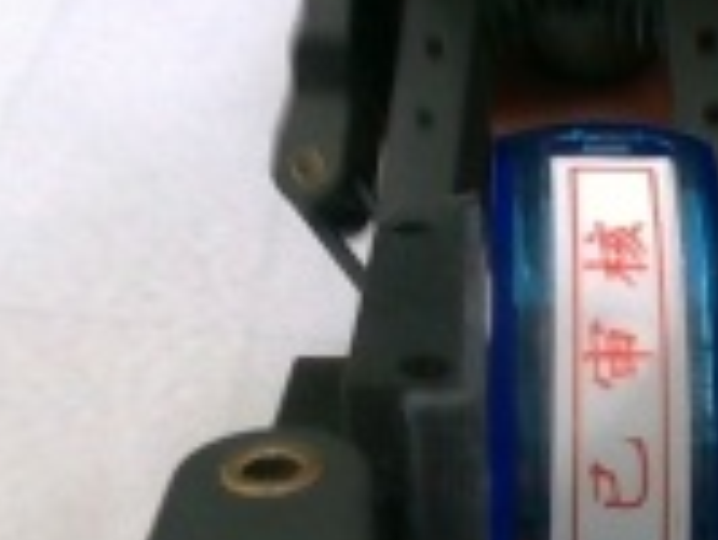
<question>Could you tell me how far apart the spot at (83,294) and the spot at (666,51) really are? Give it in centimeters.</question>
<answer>22.4 cm.</answer>
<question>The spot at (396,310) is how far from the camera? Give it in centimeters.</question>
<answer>9.1 cm.</answer>
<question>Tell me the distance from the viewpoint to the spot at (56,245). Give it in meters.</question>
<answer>0.361 m.</answer>
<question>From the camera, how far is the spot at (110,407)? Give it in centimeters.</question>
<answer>31.2 cm.</answer>
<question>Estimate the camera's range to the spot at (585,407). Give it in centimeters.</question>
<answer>8.8 cm.</answer>
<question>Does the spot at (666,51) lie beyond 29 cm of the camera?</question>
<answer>No.</answer>
